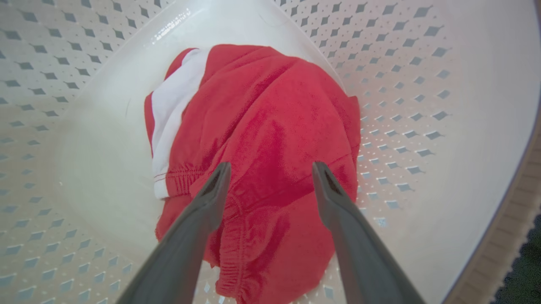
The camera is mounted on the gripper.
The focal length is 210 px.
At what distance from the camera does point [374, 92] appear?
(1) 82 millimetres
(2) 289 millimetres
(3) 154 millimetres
(3)
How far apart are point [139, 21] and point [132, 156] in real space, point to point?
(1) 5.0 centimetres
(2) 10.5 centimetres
(2)
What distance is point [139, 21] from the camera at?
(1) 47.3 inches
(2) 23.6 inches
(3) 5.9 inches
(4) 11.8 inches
(3)
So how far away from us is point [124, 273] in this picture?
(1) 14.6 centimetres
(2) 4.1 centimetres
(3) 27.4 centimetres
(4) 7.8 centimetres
(1)
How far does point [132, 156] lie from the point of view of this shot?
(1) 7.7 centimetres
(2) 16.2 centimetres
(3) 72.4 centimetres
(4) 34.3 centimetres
(2)
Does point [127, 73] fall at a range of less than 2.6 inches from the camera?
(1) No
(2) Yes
(1)
